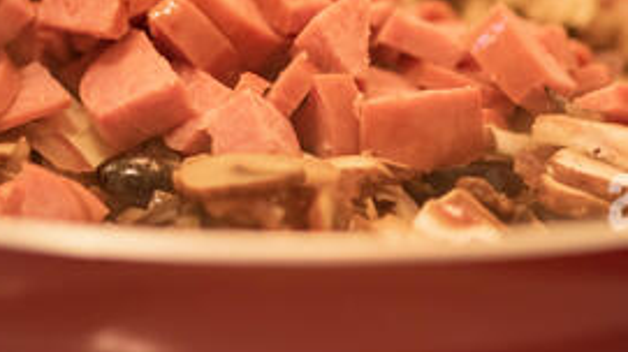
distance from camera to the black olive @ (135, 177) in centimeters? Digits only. 38.0
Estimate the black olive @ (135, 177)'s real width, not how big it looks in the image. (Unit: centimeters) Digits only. 1.2
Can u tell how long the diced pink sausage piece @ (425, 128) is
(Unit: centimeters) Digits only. 2.1
